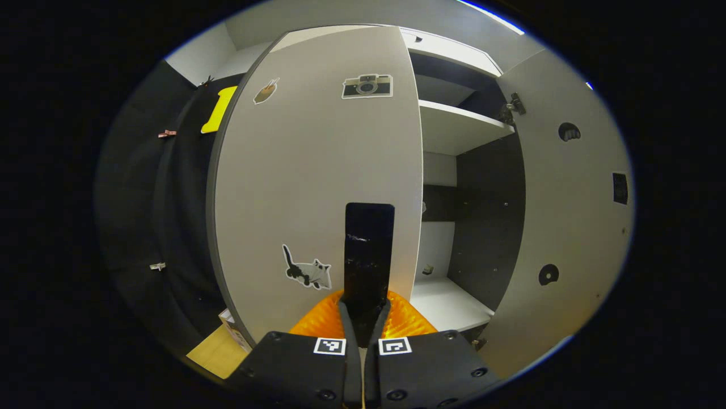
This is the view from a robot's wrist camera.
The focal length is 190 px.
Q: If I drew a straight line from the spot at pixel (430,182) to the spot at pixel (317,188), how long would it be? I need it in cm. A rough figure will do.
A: 42 cm
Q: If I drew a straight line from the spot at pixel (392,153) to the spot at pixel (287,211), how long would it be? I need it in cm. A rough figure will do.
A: 11 cm
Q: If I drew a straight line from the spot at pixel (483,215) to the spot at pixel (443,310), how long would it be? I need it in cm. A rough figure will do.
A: 27 cm
